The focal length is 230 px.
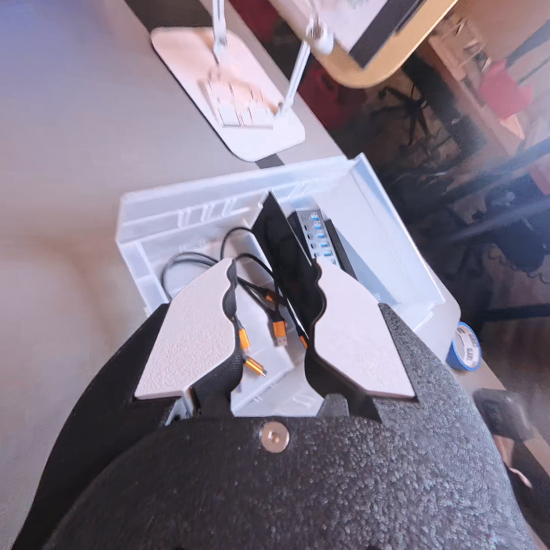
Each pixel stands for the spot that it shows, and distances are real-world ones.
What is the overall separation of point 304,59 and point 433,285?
32.6 cm

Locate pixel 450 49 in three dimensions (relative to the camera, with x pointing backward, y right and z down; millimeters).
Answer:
(-1083, 825, -1059)

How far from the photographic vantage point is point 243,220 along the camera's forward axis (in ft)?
0.906

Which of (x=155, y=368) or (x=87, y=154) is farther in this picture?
(x=87, y=154)

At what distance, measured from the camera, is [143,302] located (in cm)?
23.6

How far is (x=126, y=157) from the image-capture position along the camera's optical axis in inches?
10.59

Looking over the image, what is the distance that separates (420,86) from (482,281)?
5.675 ft

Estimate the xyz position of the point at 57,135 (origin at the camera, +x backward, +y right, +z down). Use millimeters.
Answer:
(-244, -230, -147)

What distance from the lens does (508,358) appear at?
6.164 ft

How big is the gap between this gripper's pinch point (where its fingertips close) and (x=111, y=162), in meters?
0.248

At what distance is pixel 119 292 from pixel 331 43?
323 mm

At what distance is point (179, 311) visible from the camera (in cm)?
8.9

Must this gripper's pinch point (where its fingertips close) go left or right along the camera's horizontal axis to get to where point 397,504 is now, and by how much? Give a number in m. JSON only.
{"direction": "right", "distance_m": 0.022}

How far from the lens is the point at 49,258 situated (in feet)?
0.700

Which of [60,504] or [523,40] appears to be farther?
[523,40]

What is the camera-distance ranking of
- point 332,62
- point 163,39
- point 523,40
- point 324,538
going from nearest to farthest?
point 324,538 < point 332,62 < point 163,39 < point 523,40

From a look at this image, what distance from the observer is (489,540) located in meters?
0.037

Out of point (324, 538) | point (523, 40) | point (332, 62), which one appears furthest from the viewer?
point (523, 40)

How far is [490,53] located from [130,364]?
1.700m

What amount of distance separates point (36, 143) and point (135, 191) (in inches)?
3.77

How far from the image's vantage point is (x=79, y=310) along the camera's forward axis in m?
0.212

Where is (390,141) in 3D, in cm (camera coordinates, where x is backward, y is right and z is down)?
(-200.4, 100.4, -116.0)

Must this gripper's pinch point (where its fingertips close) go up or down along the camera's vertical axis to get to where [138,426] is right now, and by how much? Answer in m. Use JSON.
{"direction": "down", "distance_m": 0.044}

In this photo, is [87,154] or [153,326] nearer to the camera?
[153,326]

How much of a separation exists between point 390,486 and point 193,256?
263mm

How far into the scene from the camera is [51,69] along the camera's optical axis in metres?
0.260

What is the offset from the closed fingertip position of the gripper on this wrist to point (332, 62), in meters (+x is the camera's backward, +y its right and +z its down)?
(-0.097, 0.061, -0.213)
